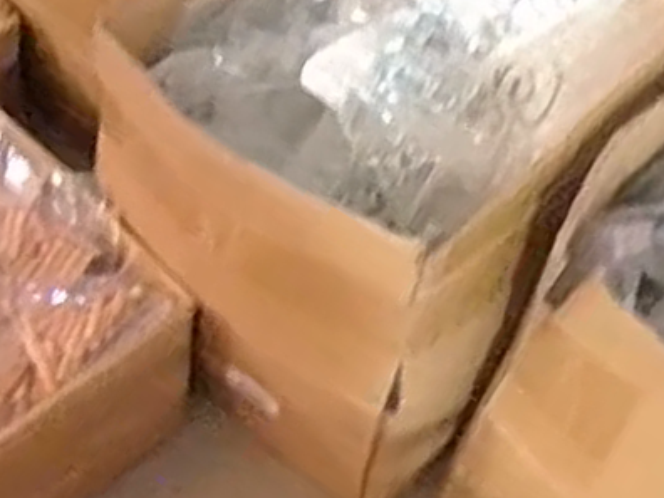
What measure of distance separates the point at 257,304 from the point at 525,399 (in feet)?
0.51

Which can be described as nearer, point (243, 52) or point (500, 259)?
point (500, 259)

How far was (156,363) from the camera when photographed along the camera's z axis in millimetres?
615

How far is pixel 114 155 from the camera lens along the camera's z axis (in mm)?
638

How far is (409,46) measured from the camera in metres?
0.63

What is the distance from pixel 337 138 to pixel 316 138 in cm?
1.1

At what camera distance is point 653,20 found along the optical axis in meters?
0.68

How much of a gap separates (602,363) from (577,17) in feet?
0.74

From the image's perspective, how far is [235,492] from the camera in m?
0.66

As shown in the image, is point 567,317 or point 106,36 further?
point 106,36

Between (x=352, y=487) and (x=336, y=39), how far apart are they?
255 mm

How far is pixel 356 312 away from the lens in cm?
62.7

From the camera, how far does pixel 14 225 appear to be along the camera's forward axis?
62.9cm

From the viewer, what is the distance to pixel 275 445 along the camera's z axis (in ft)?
2.17

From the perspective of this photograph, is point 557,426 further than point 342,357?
No

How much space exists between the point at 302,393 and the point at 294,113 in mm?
159

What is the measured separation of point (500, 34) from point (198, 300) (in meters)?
0.22

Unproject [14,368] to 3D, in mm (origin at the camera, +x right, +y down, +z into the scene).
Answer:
(-176, 66, 605)

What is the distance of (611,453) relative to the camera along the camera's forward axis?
0.53 metres

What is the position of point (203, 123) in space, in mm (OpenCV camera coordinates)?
(-73, -71, 635)

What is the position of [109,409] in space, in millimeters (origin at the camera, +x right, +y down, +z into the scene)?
(-122, 89, 606)
